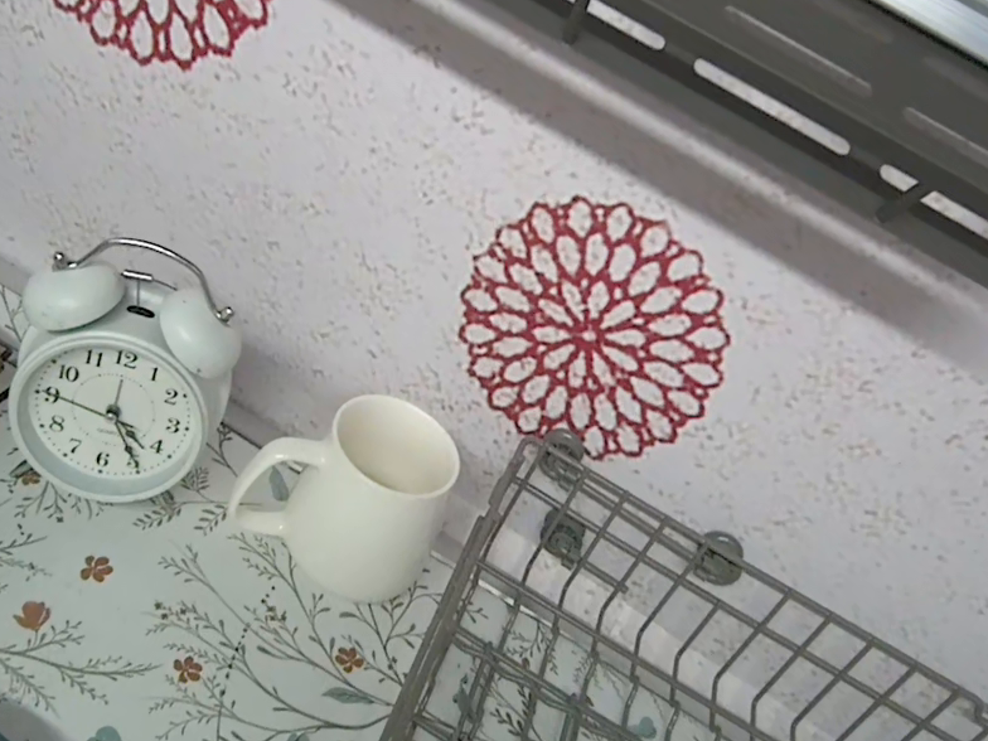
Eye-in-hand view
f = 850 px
1. To bring the mug over to the round white alarm clock, does the robot need to move it down or up in the image?
up
2. To put the mug where the round white alarm clock is, should it go right or left in the photo?
left
3. Is a finger opening of 6 cm too small for the mug? Yes or no?
yes
